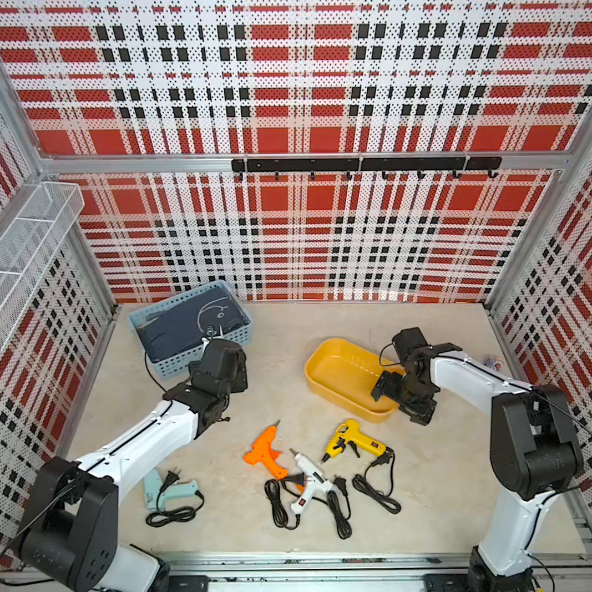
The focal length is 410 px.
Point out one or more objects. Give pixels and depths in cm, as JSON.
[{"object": "yellow glue gun", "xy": [345, 434], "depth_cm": 93.7}, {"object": "white glue gun", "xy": [318, 481], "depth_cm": 87.4}, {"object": "orange glue gun", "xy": [263, 451], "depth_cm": 92.4}, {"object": "dark cloth in basket", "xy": [189, 326], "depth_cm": 111.6}, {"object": "black hook rail", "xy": [311, 166], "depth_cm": 89.9}]
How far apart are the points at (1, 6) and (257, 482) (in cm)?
101.7
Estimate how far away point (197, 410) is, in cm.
60.9
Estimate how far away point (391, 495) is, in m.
0.86
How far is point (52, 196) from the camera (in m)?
0.92
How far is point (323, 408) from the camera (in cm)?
101.5
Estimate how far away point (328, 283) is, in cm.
126.0
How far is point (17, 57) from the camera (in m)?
0.77
